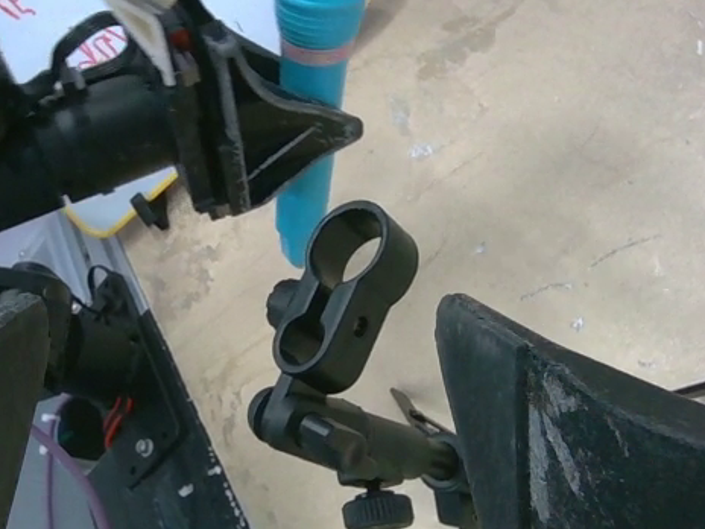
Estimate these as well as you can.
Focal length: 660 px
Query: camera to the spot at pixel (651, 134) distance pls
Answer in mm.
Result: 363
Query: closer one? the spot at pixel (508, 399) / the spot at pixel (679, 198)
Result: spot at pixel (508, 399)
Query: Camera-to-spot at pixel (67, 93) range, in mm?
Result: 262
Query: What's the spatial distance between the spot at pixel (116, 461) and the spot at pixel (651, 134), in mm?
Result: 429
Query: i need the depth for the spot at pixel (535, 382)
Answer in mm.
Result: 105
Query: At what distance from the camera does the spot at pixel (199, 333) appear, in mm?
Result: 512
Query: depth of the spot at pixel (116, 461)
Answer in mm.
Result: 505
